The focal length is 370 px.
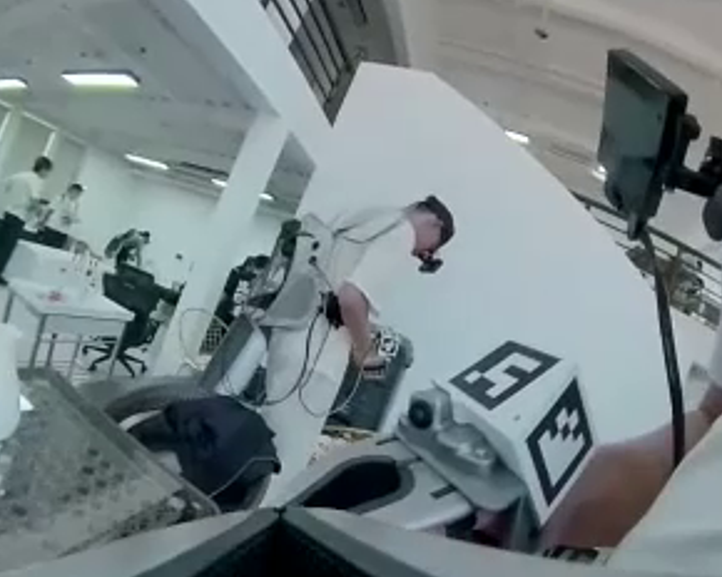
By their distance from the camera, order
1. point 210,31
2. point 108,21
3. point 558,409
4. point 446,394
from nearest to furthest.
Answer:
point 558,409 < point 446,394 < point 210,31 < point 108,21

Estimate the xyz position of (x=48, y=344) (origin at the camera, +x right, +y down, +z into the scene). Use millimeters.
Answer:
(-1814, 300, 1700)

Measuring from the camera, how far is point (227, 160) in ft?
15.06

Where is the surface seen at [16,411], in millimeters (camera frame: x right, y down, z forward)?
(-589, 207, 453)

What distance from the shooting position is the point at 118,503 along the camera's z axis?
484 millimetres

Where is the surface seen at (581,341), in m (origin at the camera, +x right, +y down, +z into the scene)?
(2.036, 0.448, 3.350)

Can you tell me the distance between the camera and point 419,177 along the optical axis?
372.0 centimetres

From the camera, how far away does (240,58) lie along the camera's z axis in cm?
227.1

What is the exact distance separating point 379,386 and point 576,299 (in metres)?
2.10

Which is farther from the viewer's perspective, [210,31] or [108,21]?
[108,21]

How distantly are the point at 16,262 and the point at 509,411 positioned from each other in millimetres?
5029

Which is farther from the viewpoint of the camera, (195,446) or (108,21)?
(108,21)

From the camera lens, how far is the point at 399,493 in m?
0.18

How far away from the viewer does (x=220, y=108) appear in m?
3.82

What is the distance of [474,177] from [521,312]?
1340mm

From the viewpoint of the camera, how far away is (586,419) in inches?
7.80

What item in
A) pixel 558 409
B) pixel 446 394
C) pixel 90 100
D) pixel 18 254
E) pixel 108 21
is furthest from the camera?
pixel 90 100

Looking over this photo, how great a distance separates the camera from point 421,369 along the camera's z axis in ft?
11.29

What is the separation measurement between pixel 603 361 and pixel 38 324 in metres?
4.36

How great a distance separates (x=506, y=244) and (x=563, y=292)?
682 millimetres

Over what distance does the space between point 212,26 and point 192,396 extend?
217.0 centimetres

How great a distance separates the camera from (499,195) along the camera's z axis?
3.65 m

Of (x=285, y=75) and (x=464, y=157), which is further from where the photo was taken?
(x=464, y=157)
